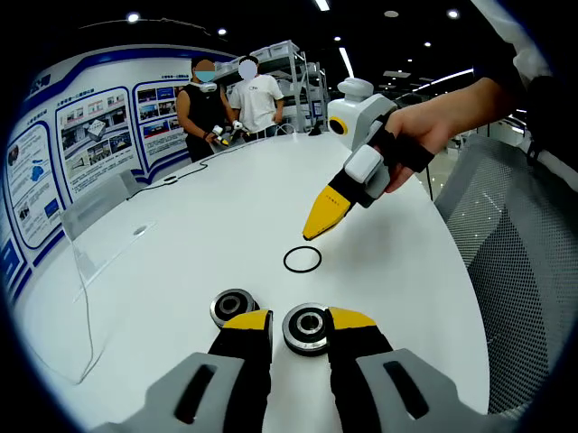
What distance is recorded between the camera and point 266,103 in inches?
57.44

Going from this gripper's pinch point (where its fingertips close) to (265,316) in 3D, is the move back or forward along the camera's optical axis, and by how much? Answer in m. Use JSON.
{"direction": "back", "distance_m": 0.020}

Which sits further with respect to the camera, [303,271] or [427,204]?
[427,204]

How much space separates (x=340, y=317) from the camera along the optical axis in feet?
0.304

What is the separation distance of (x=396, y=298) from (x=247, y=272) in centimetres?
16.2

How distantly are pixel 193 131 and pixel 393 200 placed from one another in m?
1.379

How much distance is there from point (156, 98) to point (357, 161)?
2606mm

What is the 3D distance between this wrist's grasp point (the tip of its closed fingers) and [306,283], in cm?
7.0

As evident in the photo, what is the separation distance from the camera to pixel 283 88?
2.058 m

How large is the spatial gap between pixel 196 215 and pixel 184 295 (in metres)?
0.225

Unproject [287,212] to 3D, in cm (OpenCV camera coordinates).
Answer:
(-1.4, -1.4, 31.9)

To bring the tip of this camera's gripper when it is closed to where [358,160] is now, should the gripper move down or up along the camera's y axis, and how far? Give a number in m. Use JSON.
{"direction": "up", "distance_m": 0.110}

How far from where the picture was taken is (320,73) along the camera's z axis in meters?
2.716

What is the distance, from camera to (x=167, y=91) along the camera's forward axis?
158.0cm

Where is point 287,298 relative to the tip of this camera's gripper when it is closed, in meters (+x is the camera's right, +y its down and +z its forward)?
(-0.011, 0.015, 0.057)

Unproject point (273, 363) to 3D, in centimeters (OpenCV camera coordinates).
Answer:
(-1.7, 10.9, 11.6)

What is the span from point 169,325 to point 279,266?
0.471 feet

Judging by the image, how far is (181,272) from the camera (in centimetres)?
21.5

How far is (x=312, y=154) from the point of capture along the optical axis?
0.683 metres

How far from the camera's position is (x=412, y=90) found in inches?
184.86

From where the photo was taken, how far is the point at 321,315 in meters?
0.129

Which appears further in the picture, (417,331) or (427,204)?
(427,204)

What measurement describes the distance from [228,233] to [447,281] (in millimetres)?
304

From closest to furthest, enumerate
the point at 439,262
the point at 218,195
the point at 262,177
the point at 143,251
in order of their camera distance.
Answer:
1. the point at 439,262
2. the point at 143,251
3. the point at 218,195
4. the point at 262,177

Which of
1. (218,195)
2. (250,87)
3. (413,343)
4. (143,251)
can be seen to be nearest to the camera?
(413,343)

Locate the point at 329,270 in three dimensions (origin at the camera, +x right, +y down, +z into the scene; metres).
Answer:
(0.035, 0.052, 0.197)

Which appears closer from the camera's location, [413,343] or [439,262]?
[413,343]
